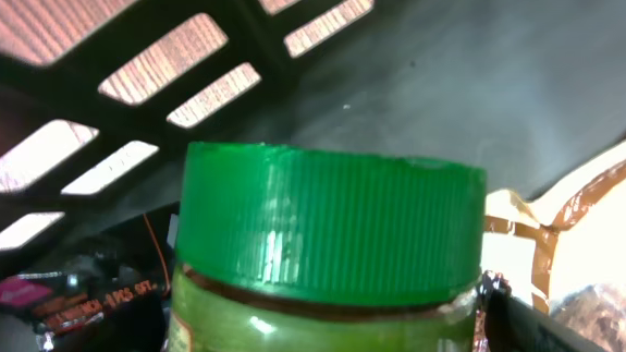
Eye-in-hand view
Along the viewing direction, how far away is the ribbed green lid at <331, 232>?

Maybe 6.0 cm.

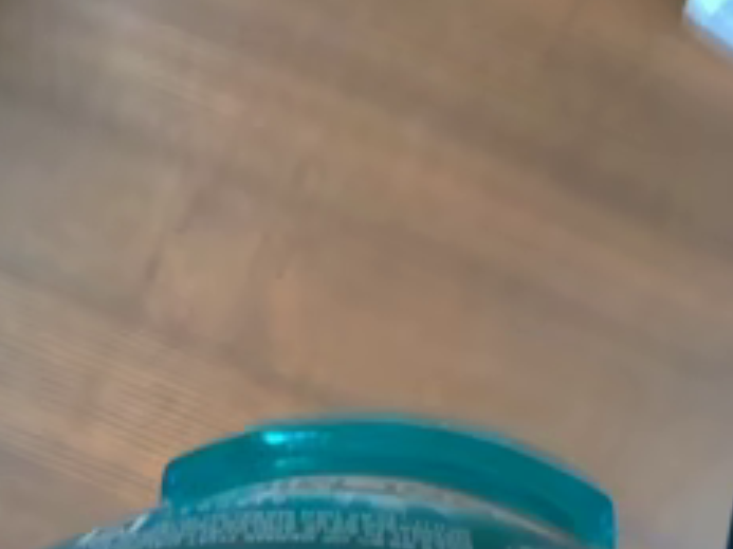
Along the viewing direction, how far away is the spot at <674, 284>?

Maybe 36.6 cm.

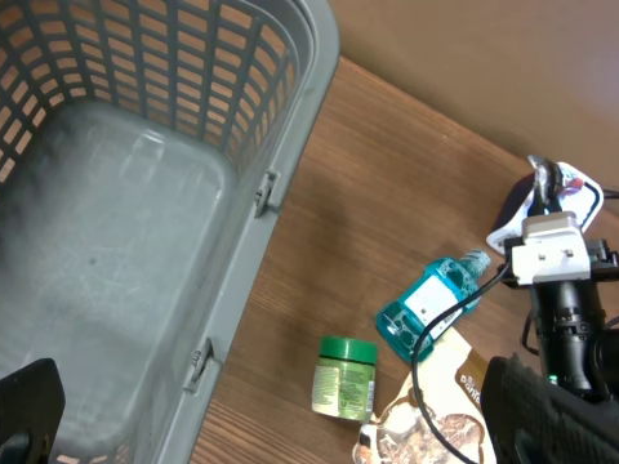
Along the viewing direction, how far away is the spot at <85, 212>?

Maybe 46.9 cm.

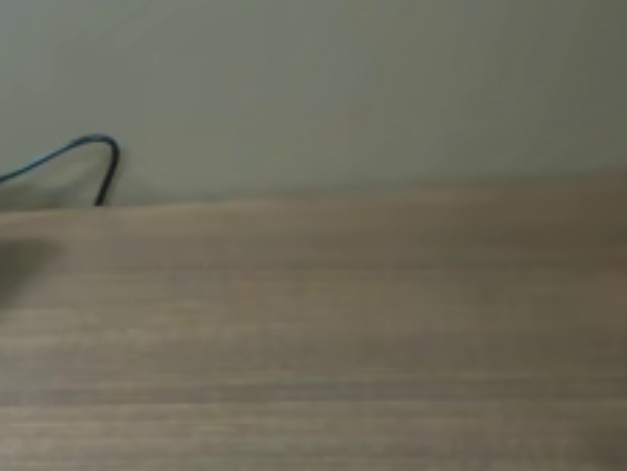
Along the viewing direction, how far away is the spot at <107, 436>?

Maybe 40.5 cm.

